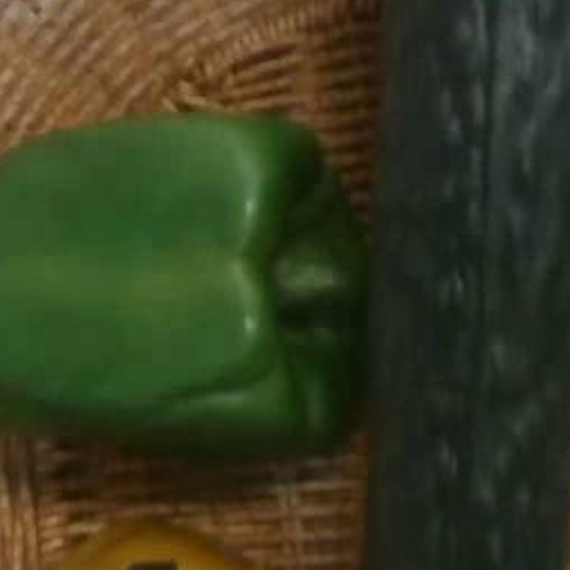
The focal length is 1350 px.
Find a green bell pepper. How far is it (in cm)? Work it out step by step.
Position in the image: (151, 290)
Edge pixels: (149, 120), (149, 449)
Size in pixels = 449 - 120 = 329 px
Real size ~ 6.2 cm
Distance from the camera = focal length * real size / size in pixels = 1350 * 6.2 / 329 = 25.4 cm
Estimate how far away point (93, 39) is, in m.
0.322
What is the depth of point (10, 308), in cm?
25.3
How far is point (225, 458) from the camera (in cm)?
26.8
